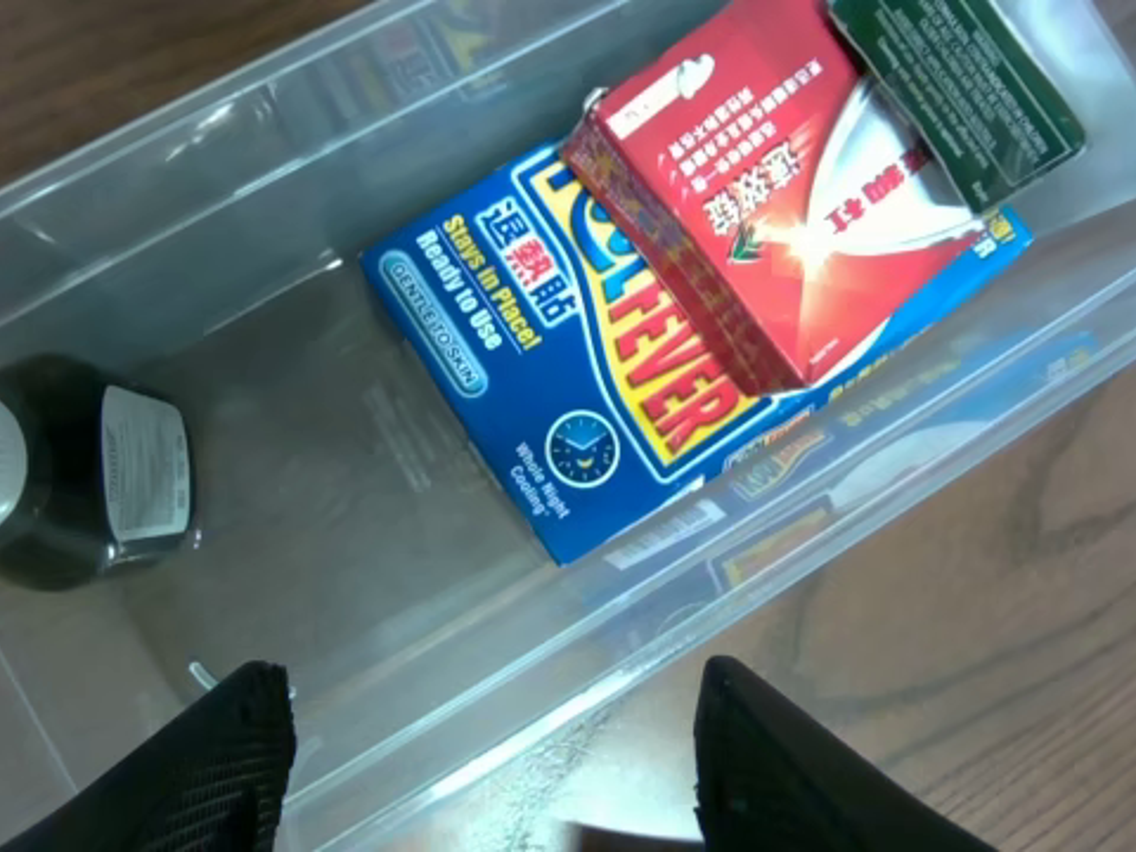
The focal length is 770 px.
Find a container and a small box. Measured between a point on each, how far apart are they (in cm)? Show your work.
Container: at (155, 261), depth ≈ 16.9 cm
Small box: at (756, 164), depth ≈ 18.8 cm
Difference in the image plane ≈ 14.2 cm
Depth difference = 18.8 − 16.9 = 1.9 cm
Total distance = √(difference in the image plane² + depth difference²) = √(14.2² + 1.9²) = 14.3 cm
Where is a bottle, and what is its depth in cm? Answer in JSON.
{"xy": [20, 469], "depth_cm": 13.1}
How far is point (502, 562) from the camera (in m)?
0.24
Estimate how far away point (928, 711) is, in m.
0.24
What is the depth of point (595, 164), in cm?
20.0
